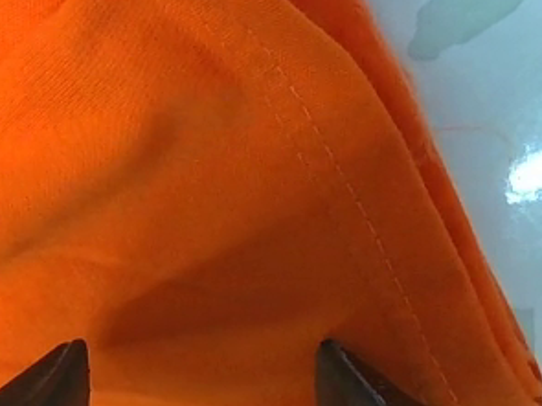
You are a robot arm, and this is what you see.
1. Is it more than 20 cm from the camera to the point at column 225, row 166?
No.
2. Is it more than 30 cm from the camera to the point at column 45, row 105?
No.
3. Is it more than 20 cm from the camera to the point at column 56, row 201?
No.
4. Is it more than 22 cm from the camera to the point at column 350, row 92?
No.
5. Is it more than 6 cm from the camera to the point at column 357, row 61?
Yes.
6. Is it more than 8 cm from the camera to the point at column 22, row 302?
Yes.
